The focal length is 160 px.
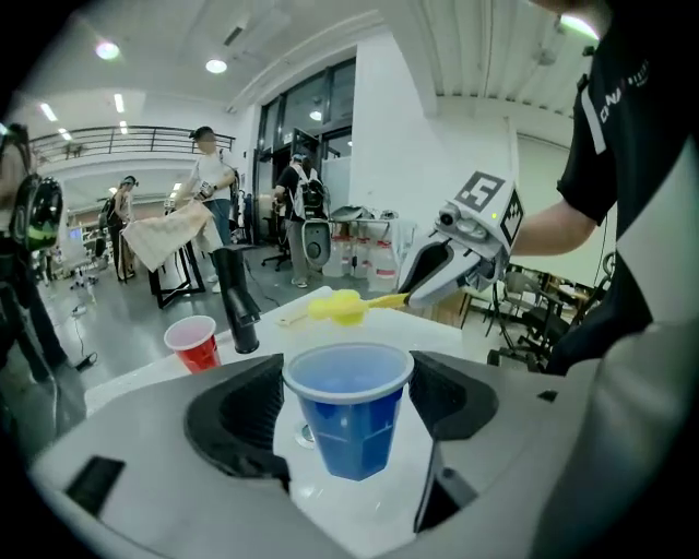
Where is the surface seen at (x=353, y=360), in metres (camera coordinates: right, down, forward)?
(0.005, 0.057, 0.104)

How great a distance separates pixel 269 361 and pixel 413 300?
0.167 metres

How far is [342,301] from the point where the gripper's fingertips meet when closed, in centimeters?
5.6

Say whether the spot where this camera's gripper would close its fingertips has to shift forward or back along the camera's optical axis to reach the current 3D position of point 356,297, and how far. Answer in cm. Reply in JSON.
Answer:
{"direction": "forward", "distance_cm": 5.5}

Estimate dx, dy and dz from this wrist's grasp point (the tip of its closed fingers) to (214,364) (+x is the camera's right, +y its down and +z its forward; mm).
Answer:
(-203, 77, 79)

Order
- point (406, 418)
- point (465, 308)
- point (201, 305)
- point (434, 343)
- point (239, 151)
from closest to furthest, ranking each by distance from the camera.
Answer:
point (406, 418) < point (434, 343) < point (201, 305) < point (465, 308) < point (239, 151)

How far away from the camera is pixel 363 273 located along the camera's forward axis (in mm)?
2075

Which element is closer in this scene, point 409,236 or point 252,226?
point 409,236

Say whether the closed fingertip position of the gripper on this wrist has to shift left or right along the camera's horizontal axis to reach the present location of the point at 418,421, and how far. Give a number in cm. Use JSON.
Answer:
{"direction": "right", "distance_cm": 9.0}

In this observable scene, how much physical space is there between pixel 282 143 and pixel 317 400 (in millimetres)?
4877

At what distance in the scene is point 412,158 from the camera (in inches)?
74.36

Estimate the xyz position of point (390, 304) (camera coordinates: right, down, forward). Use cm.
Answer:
(5.2, 3.3, 18.9)

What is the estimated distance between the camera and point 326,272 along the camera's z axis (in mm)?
2166

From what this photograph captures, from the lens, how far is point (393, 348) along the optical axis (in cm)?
9.6

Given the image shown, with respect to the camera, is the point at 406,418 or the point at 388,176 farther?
the point at 388,176

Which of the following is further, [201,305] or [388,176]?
[388,176]

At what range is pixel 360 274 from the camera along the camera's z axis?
208.9cm

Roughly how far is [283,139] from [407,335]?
15.931 feet

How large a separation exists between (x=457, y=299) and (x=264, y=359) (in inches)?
90.56

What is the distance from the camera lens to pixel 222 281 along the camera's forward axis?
20.3cm

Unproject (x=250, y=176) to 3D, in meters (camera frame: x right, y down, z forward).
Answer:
(-2.511, -2.639, 3.597)

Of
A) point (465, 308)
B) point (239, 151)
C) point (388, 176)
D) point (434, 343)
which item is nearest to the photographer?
point (434, 343)

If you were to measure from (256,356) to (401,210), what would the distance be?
2.376 meters

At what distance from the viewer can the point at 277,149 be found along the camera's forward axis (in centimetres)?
331.4

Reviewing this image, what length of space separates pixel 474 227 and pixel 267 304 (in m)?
1.571

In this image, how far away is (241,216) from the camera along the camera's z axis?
380.5 cm

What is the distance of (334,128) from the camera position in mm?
2556
